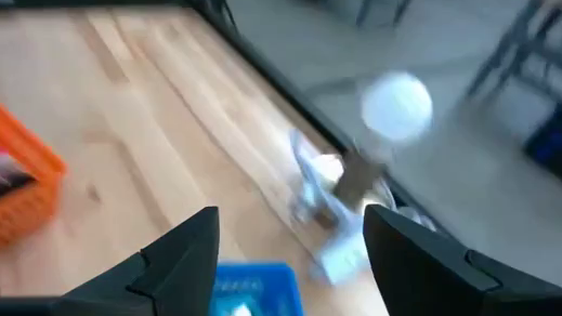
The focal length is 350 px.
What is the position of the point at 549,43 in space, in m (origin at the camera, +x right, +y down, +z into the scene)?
(1.685, -0.716, 2.280)

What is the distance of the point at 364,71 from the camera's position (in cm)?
249.5

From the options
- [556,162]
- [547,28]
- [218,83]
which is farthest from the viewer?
[547,28]

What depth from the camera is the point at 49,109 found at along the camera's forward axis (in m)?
0.39

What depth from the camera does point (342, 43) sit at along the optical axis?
2776 millimetres

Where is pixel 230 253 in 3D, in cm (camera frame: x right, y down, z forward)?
(-4.6, 8.7, 31.8)

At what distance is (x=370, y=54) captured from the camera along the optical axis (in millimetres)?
2748

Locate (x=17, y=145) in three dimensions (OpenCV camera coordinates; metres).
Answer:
(-0.220, -0.010, 0.284)

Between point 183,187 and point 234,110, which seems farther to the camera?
point 234,110

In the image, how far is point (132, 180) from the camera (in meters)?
0.35

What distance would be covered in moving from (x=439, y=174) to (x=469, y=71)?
4.368 ft

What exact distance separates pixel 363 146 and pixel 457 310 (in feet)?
0.89

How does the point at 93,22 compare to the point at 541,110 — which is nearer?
the point at 93,22

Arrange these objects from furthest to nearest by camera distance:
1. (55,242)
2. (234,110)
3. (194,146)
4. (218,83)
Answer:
1. (218,83)
2. (234,110)
3. (194,146)
4. (55,242)

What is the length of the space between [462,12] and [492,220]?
2.40 m

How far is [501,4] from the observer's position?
3293mm

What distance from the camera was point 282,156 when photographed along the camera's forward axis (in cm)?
44.0

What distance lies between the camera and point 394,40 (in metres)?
2.98

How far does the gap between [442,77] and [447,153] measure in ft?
3.26

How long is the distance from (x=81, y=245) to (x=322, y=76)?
2.11 m

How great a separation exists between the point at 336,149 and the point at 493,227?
4.897ft

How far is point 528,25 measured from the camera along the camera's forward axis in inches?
89.81

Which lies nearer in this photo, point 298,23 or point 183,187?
point 183,187
